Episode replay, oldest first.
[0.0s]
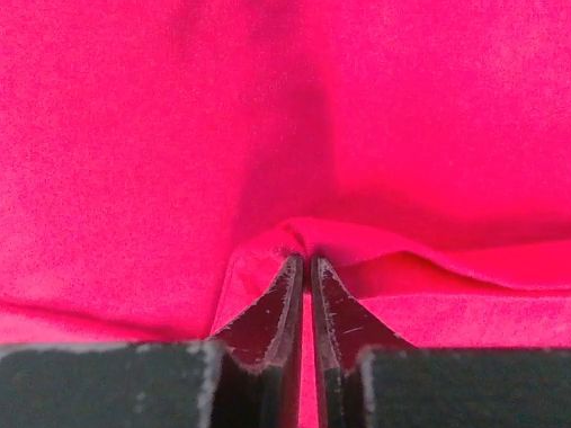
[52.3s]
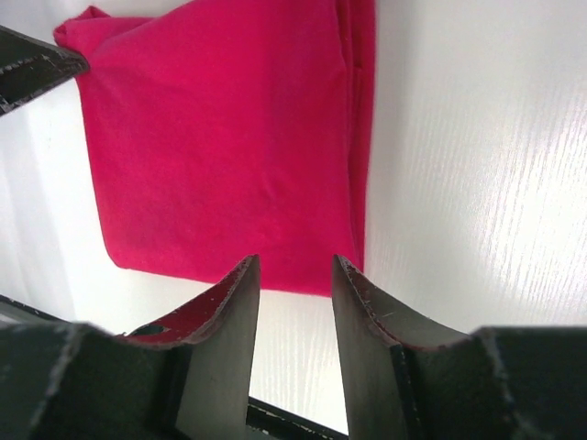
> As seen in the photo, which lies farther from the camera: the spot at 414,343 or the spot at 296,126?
The spot at 296,126
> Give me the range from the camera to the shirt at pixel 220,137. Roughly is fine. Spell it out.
Two hundred sixty-three millimetres
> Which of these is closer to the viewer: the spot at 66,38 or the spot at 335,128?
The spot at 335,128
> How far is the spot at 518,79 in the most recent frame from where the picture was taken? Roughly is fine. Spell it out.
One hundred ninety-seven millimetres
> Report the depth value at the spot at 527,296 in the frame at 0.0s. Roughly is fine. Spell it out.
One hundred fifty-two millimetres
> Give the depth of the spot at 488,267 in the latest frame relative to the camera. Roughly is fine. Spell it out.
Two hundred thirty-two millimetres
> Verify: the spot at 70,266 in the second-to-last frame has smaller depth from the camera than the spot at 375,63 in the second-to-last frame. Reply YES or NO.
NO
